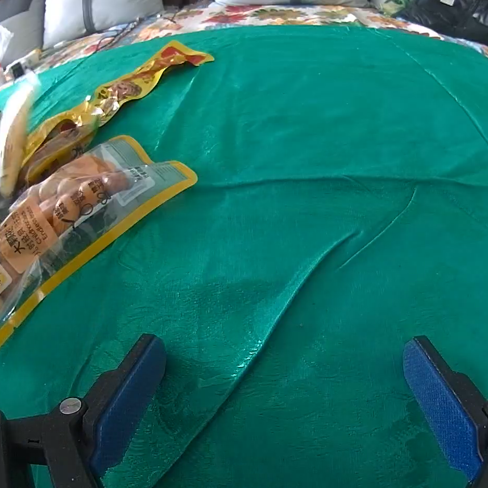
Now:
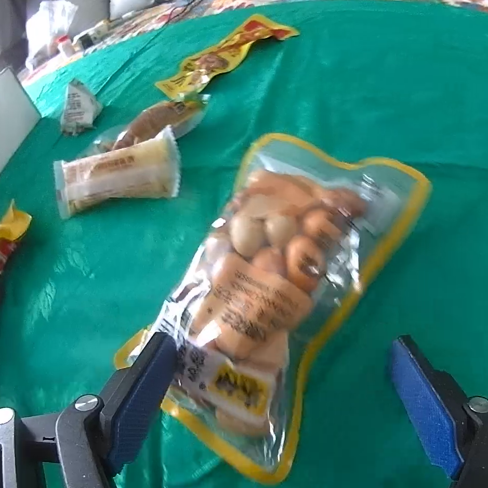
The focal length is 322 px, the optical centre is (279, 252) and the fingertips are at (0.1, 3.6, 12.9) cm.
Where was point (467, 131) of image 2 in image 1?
[381, 144]
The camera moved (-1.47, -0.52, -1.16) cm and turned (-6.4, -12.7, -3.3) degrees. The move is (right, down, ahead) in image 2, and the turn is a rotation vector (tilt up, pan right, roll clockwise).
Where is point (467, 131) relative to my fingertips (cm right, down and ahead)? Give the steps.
In image 1: (381, 144)
Lens distortion: too large to triangulate
Estimated depth ≈ 17.8 cm
Right of the camera ≈ 12.6 cm
Down from the camera ≈ -8.1 cm
From the fingertips = (right, down, depth) - fingertips = (12.6, -8.1, 17.8) - (0.1, 3.6, 12.9) = (12.5, -11.7, 4.9) cm
Would the fingertips close on that exact spot? no
